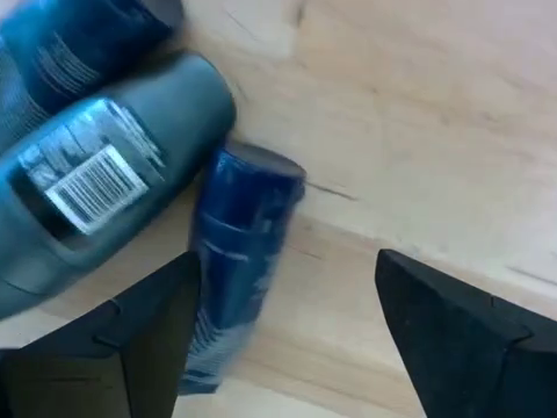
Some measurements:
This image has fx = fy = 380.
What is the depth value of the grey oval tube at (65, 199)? Its depth is about 0.102 meters.
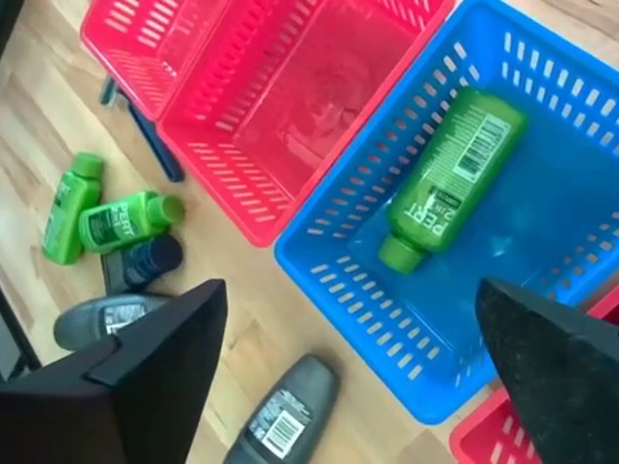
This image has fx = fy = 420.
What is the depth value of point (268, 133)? Its depth is about 0.286 meters.
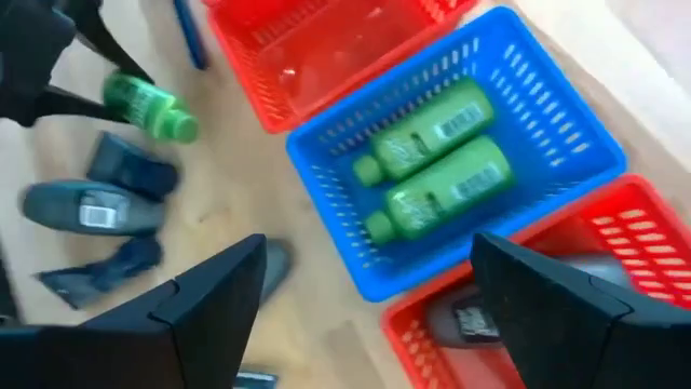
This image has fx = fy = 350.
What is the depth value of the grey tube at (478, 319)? Its depth is about 0.202 meters.
